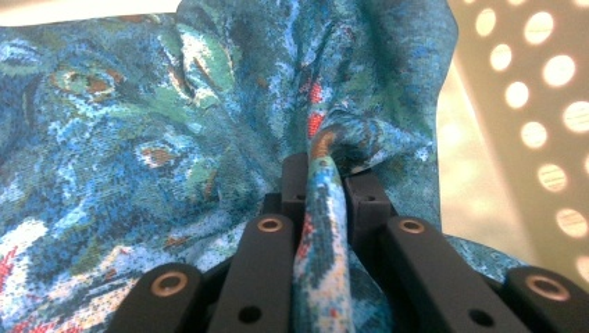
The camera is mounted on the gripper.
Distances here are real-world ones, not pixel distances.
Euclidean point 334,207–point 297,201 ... 1.2 cm
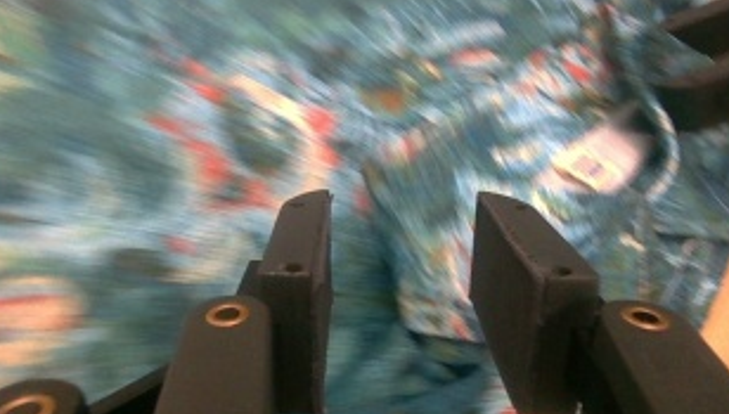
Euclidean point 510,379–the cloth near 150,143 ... 12.7 cm
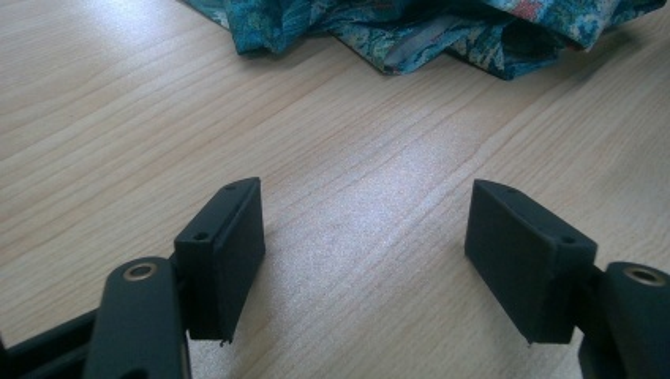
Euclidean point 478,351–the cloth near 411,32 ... 12.5 cm
